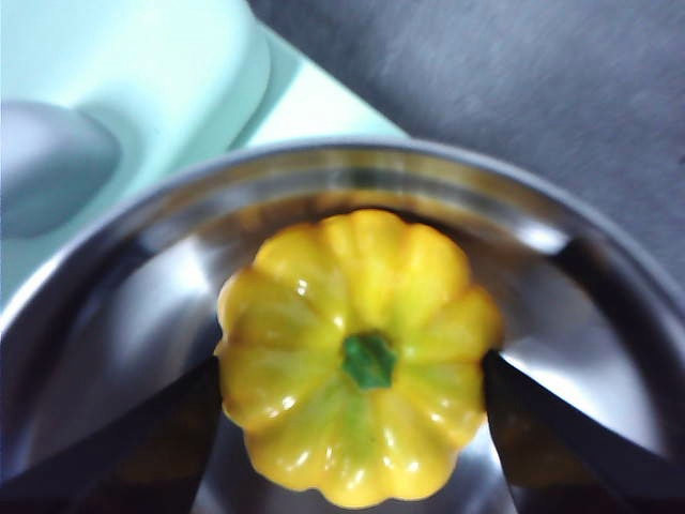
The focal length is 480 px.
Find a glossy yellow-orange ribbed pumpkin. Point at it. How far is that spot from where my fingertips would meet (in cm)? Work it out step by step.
Where the fingertips would meet: at (354, 371), depth ≈ 12.3 cm
Glossy yellow-orange ribbed pumpkin: at (358, 427), depth ≈ 11.7 cm
Forward = object depth - fingertip depth = 11.7 - 12.3 = -0.6 cm
Right of the fingertips ≈ 0.1 cm
Down from the fingertips ≈ 1.2 cm
Total distance = √(forward² + right² + down²) = √((-0.6)² + 0.1² + 1.2²) = 1.3 cm
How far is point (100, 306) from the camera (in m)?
0.133
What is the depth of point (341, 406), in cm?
11.7
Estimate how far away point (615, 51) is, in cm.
23.0
